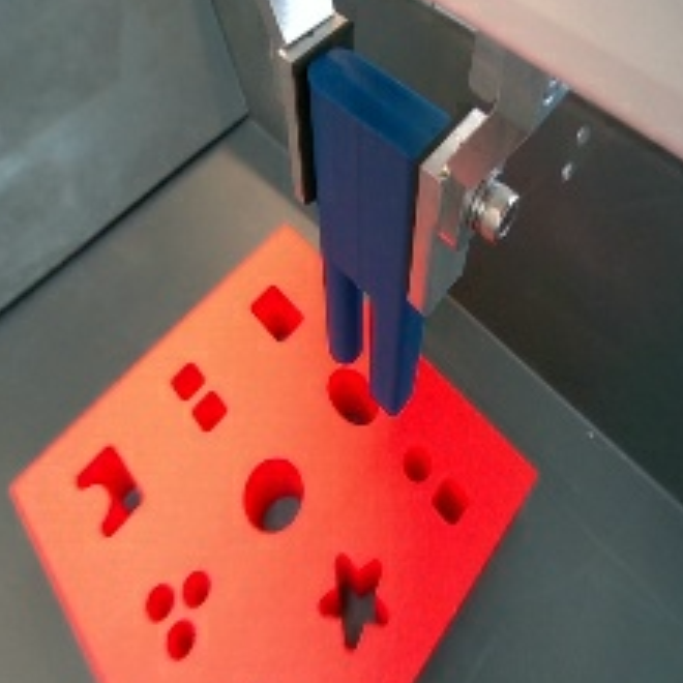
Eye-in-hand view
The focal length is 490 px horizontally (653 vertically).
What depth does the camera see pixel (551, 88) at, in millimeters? 92 millimeters from the camera.
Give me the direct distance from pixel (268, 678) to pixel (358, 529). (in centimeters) Around 7 centimeters, point to point.
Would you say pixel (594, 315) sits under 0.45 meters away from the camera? yes
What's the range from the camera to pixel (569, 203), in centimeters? Approximately 30 centimeters.
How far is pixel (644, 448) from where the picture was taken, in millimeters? That's 330 millimeters.
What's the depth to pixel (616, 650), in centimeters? Roughly 29 centimeters from the viewpoint.
